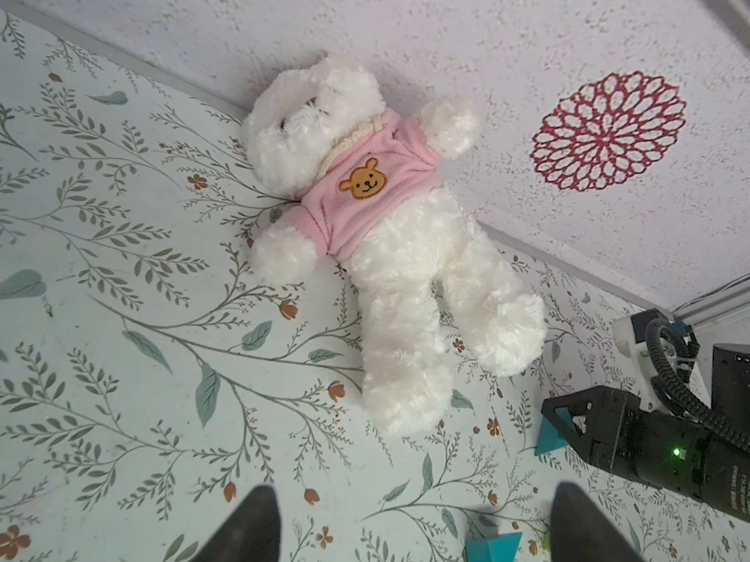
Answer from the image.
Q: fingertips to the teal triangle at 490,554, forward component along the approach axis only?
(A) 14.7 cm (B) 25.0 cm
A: (A) 14.7 cm
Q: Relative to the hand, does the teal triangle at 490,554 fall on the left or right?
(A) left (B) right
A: (B) right
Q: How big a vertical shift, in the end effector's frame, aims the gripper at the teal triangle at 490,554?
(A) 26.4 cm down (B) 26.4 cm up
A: (A) 26.4 cm down
